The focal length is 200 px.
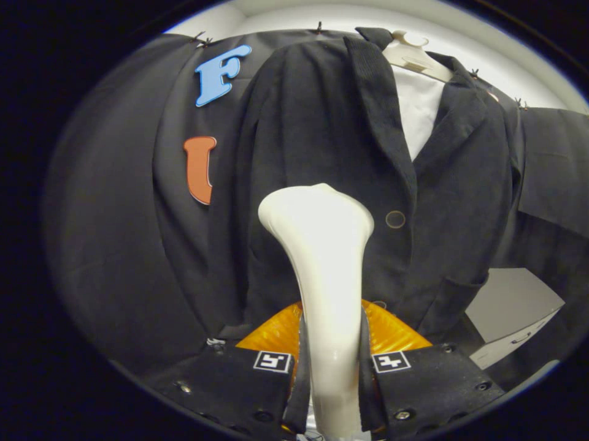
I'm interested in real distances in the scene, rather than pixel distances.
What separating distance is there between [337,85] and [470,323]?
476mm

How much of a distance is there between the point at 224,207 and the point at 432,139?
243mm

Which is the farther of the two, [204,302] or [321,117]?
[204,302]

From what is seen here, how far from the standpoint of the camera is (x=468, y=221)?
171 mm

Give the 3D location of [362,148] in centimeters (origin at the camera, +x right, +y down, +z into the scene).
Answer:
(5.9, -7.7, 16.3)

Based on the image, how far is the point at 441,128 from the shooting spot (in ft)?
0.459

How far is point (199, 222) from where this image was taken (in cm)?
77.9

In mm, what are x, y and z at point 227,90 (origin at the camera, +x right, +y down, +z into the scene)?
(-327, -613, 613)

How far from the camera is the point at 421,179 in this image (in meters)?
0.169

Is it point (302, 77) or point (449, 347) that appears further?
point (302, 77)

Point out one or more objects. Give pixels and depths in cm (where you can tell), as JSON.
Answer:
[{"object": "dark corduroy jacket", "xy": [331, 141], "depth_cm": 17.4}, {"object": "pale hanger", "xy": [411, 58]}, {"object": "white garment steamer", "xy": [322, 245], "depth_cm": 11.9}, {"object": "round button", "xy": [395, 219], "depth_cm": 17.0}, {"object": "white shirt", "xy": [417, 107], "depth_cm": 15.9}]

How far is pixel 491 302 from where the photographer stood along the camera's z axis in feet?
0.711

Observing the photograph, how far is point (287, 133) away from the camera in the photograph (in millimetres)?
176

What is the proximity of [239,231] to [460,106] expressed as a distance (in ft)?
1.032

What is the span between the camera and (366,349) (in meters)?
0.072

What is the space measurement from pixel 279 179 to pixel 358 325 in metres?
0.160

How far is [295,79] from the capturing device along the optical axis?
0.519ft

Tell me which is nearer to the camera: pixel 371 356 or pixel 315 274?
pixel 371 356
